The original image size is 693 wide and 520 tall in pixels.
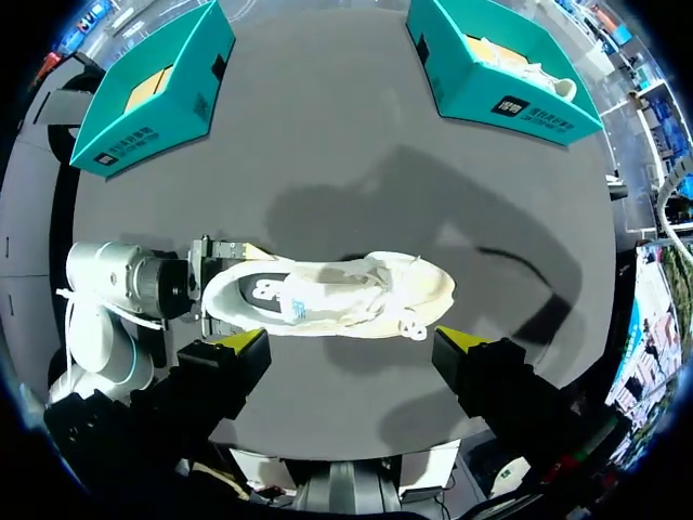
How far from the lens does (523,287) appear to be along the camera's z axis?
312 mm

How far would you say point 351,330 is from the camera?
0.23 m

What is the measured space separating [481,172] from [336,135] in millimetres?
238

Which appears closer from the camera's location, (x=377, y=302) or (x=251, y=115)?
(x=377, y=302)

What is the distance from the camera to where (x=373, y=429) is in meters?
0.30

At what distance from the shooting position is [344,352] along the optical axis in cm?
30.7

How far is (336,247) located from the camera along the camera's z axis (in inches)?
12.20

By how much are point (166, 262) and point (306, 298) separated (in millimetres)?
161

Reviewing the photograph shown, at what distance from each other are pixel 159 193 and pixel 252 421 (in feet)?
1.48

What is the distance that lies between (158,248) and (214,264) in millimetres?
155

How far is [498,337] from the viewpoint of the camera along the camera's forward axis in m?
0.31

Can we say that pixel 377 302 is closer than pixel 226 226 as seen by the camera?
Yes

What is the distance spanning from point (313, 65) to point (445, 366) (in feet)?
1.51

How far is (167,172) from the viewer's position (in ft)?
1.01

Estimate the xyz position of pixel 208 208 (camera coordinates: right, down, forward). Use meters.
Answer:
(-0.220, -0.066, 0.309)

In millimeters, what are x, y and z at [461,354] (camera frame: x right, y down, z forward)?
(45, 41, 76)

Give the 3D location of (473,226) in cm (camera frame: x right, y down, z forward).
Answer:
(19.0, -3.6, 31.2)

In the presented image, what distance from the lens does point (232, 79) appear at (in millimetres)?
312

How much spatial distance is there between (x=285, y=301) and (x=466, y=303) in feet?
0.85

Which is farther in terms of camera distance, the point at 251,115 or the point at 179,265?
the point at 251,115

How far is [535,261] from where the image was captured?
313 millimetres
